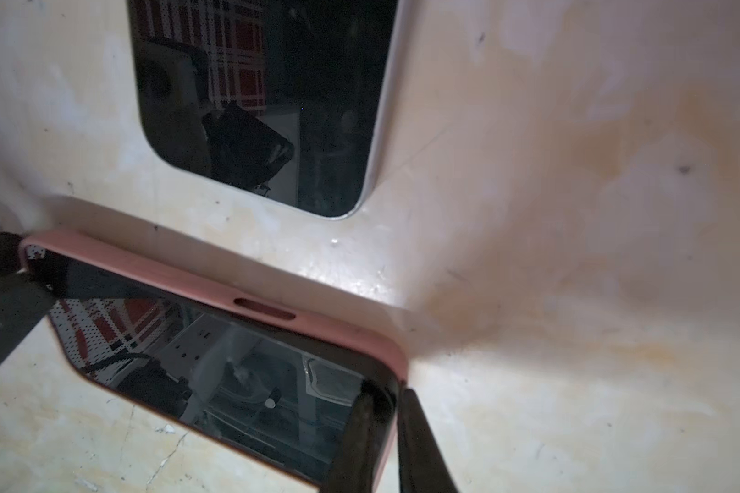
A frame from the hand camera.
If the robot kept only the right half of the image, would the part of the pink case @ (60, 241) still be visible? no
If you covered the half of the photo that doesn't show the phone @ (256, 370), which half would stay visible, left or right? left
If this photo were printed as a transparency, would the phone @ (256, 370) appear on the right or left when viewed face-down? right
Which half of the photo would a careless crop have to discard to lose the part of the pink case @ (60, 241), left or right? left
